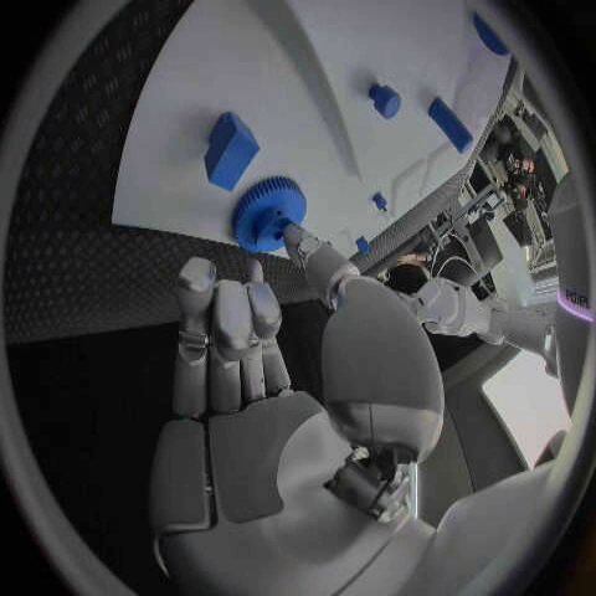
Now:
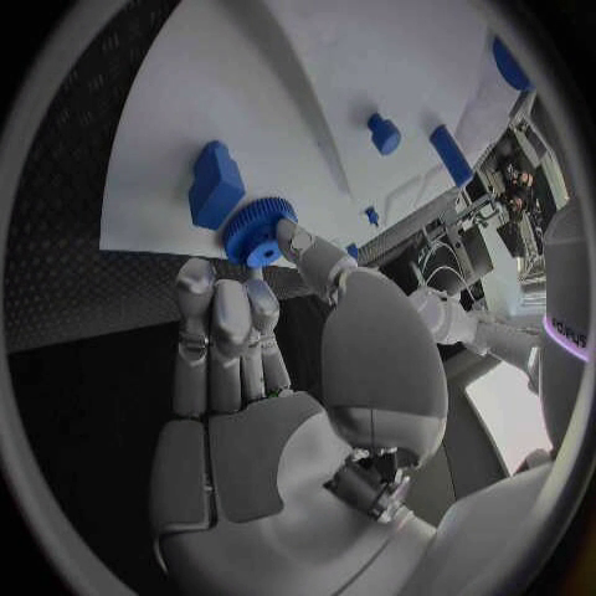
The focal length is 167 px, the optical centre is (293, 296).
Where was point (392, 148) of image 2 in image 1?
[394, 111]
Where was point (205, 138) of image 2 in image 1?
[220, 109]
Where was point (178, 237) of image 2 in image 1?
[190, 218]
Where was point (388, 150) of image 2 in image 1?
[390, 114]
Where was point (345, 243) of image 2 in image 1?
[355, 237]
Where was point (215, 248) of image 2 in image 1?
[224, 231]
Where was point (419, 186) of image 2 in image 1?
[423, 170]
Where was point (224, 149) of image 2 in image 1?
[238, 119]
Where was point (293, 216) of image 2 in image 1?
[304, 195]
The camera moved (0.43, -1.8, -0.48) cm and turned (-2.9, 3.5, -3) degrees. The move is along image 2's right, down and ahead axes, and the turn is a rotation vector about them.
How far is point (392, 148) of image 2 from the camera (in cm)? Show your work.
In image 1: (394, 111)
Lens distortion: too large to triangulate
Depth by eye ≈ 6.1 cm
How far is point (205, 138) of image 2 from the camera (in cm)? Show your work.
In image 1: (220, 109)
Lens distortion: too large to triangulate
Depth by eye ≈ 5.2 cm
